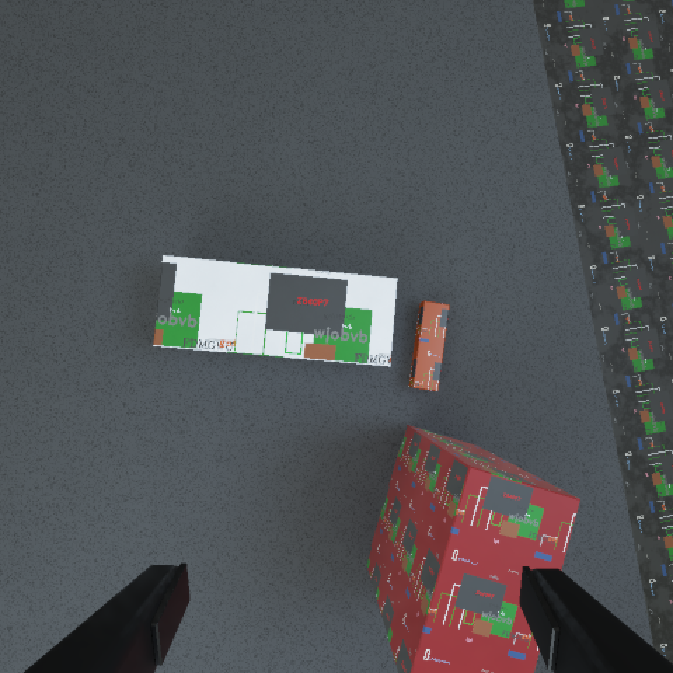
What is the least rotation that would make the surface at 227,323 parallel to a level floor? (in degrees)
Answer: 0 deg
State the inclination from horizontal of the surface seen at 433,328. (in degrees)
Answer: 0 deg
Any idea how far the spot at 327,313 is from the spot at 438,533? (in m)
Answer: 0.196 m
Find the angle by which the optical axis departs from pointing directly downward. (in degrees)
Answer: 4 deg
